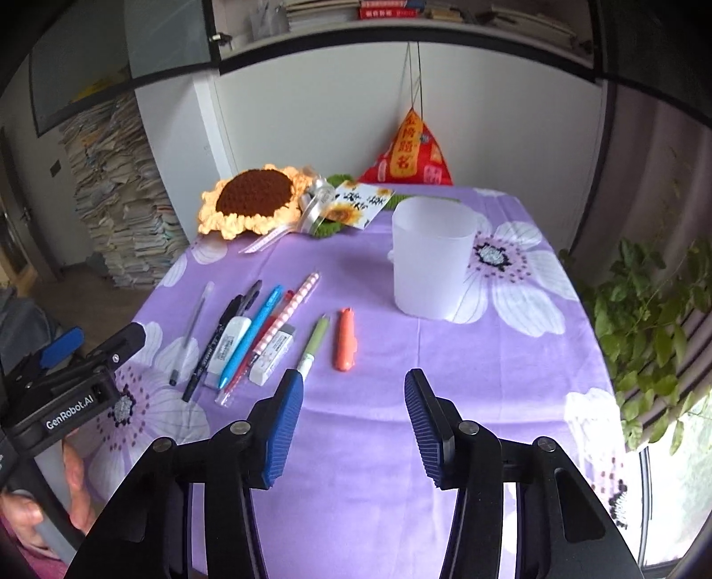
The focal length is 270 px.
### how far away is the spot at pixel 439,418 from the spot at pixel 442,211
A. 40.0 centimeters B. 19.6 centimeters
B

### What's the distance to the spot at pixel 410,210 from the camera position?
A. 23.4 centimeters B. 10.8 centimeters
A

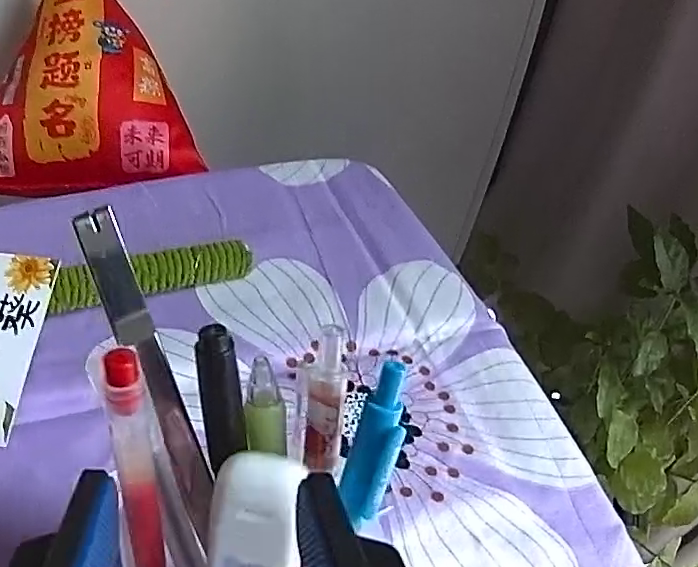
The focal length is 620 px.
### how far away is the spot at pixel 561,31 from the spot at pixel 269,238
A. 14.0 centimeters B. 61.6 centimeters C. 22.9 centimeters D. 37.5 centimeters
B

### What's the distance to the spot at pixel 269,238 from the camera position?
A. 76.8 centimeters B. 18.6 centimeters C. 155.8 centimeters D. 37.8 centimeters
D

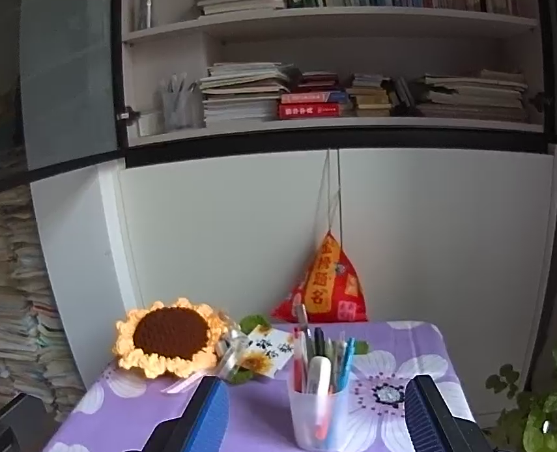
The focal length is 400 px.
### how far away is the spot at pixel 318,343 from the spot at pixel 324,397
A. 15.2 centimeters B. 7.2 centimeters C. 1.6 centimeters D. 3.4 centimeters
B

### What's the distance to the spot at pixel 503,108 from the camera position?
A. 88.0 centimeters B. 660.7 centimeters C. 172.4 centimeters D. 337.4 centimeters
A

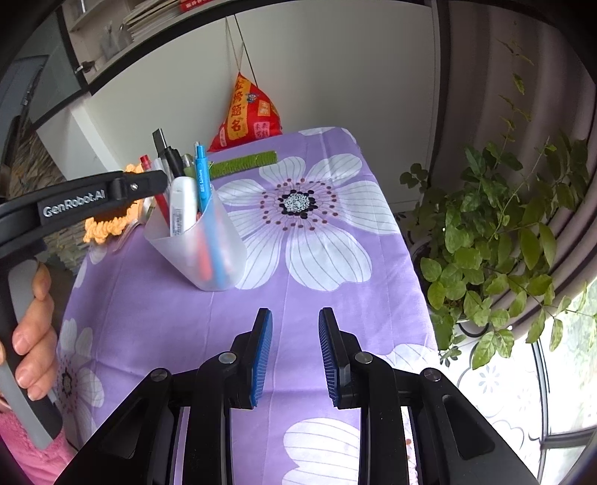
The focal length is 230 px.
### how far away is the spot at pixel 255,250 from the spot at pixel 233,114
A. 384.9 centimeters B. 37.4 centimeters C. 81.4 centimeters D. 176.9 centimeters
B

### What's the distance to the spot at pixel 255,250 from the camera position?
A. 15.3 centimeters B. 25.7 centimeters
B

